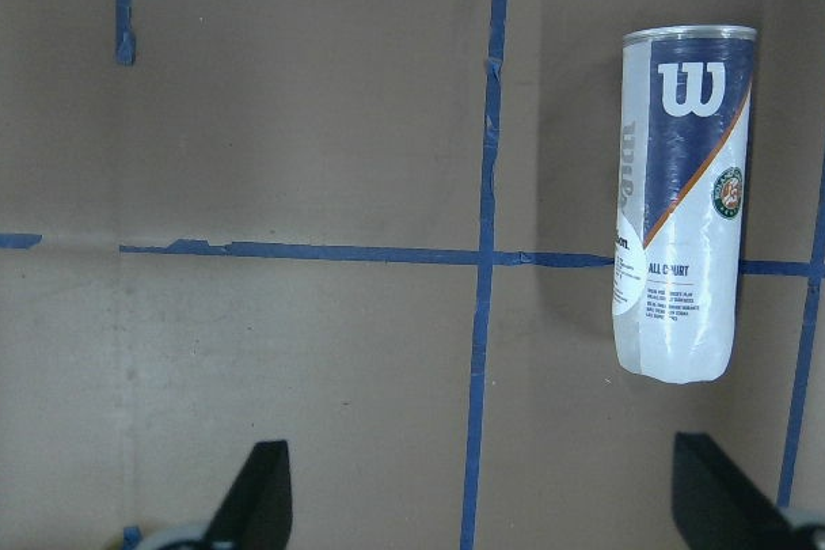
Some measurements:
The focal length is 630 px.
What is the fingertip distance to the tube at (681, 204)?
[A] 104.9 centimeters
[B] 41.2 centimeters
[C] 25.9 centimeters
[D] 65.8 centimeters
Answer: C
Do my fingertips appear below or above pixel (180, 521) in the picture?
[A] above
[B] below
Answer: A
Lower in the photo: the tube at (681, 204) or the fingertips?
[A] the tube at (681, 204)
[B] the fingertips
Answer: B
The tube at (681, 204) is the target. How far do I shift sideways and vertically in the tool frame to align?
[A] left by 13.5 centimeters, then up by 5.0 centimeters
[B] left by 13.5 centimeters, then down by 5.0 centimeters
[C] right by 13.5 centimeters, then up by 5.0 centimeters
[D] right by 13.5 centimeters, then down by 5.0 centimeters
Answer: C
